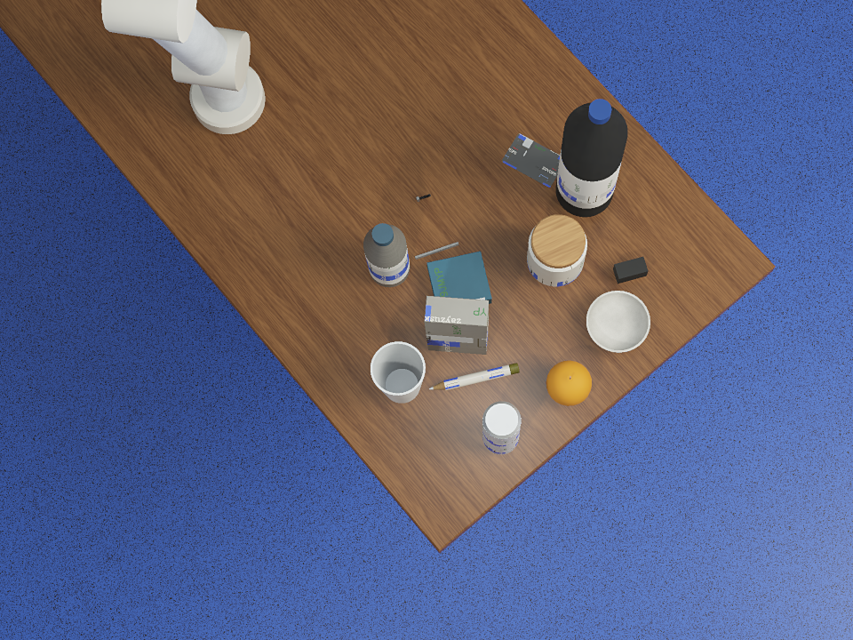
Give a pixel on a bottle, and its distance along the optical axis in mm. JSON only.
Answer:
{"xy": [590, 158], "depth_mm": 2043}

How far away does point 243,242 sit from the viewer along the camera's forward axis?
7.480ft

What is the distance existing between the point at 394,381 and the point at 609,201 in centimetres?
42.4

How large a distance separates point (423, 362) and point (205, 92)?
53.3 cm

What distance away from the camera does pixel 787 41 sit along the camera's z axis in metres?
3.152

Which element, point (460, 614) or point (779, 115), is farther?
point (779, 115)

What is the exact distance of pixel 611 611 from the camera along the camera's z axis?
286.0cm

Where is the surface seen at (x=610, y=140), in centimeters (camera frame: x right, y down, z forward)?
(24.9, -24.2, 202.5)

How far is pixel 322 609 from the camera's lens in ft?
9.450

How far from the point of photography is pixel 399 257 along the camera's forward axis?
214.2 centimetres

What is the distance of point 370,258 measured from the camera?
2144mm

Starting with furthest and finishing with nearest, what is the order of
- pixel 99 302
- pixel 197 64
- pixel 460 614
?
pixel 99 302 → pixel 460 614 → pixel 197 64

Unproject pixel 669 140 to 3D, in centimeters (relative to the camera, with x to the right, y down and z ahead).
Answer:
(50.4, -37.3, 310.4)

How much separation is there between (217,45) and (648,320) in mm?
734

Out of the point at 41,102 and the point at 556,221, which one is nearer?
the point at 556,221

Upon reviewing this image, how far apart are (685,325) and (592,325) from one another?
14.0 cm

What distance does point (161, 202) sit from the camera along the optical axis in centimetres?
230.1

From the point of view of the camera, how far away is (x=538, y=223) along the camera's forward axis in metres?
2.167
